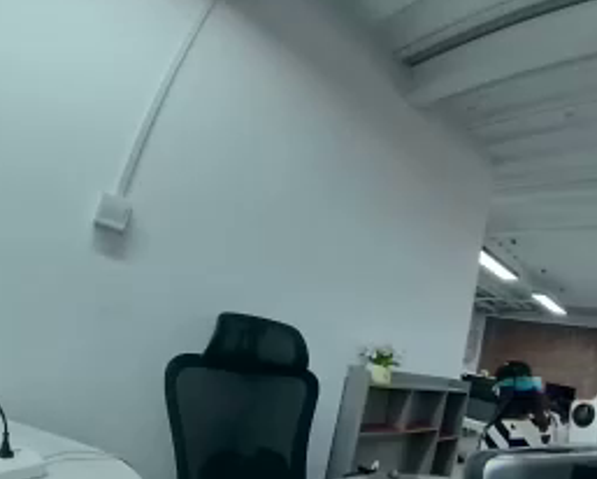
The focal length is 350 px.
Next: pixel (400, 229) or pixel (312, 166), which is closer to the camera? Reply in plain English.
Pixel (312, 166).

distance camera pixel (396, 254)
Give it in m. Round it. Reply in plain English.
Roughly 1.7 metres.

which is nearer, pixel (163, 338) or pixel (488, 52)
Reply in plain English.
It looks like pixel (163, 338) is nearer.

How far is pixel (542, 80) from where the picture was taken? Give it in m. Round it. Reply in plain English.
Approximately 1.6 metres.

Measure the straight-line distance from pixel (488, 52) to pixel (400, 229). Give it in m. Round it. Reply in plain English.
About 1.0 metres, straight-line.

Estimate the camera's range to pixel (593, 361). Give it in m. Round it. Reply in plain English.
Maybe 3.4 metres.

